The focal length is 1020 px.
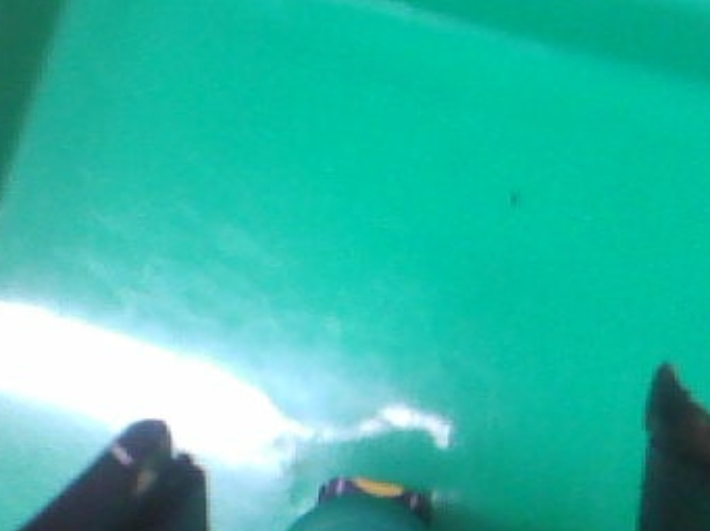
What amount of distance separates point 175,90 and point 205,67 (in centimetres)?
1.1

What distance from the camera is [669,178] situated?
11.59 inches

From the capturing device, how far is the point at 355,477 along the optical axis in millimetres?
282

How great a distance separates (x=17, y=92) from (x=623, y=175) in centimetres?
17.6

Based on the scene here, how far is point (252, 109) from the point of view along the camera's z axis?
300 millimetres

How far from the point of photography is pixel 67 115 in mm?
300

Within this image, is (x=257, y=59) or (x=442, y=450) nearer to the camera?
(x=442, y=450)

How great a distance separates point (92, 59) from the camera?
0.303 metres

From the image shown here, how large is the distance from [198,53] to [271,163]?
0.040 metres

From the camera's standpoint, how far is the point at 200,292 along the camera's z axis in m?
0.292

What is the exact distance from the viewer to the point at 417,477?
28.2 centimetres

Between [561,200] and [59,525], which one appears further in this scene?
[561,200]

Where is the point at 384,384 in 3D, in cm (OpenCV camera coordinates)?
(0.8, 3.3, 28.6)

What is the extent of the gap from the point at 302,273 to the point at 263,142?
4.1cm

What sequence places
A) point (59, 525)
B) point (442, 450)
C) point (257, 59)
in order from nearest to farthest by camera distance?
point (59, 525)
point (442, 450)
point (257, 59)

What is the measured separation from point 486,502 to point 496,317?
0.050 metres

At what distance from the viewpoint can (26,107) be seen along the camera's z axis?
29.8 cm

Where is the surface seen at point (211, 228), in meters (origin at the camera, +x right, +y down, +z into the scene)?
(-0.041, -0.011, 0.295)

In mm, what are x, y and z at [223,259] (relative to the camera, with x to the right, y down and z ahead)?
(-37, -2, 293)

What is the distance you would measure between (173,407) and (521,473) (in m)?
0.097

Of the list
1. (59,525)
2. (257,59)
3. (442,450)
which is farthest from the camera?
(257,59)

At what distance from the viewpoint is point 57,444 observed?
28.4cm
